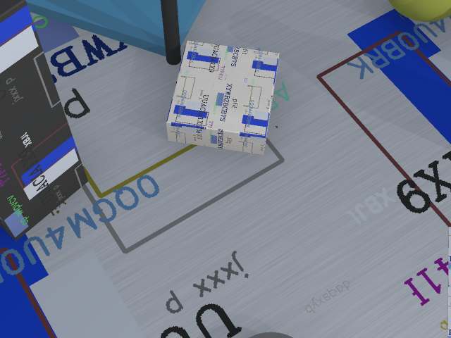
How far off is the box seen at (x=223, y=97) from whoever took this picture? [meters] Answer in JSON.
Answer:
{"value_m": 0.544}
Not the pixel distance, the real one: how far is the box seen at (x=223, y=97) from the surface at (x=36, y=19)? [meters] Answer in JSON.
Answer:
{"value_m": 0.197}
Can you estimate how far the surface at (x=426, y=31) is from the surface at (x=33, y=15)? [meters] Answer in JSON.
Answer:
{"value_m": 0.349}
Between the surface at (x=34, y=129) and the surface at (x=33, y=15), how much farther out is the latter? [meters] Answer in JSON.
Answer:
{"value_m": 0.178}
How far does the surface at (x=36, y=19) lie from the point of view of this shot? [meters] Answer in JSON.
Answer:
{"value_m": 0.616}
How far is the surface at (x=175, y=254) from where the picture was taken? [meters] Answer in JSON.
Answer:
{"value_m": 0.510}
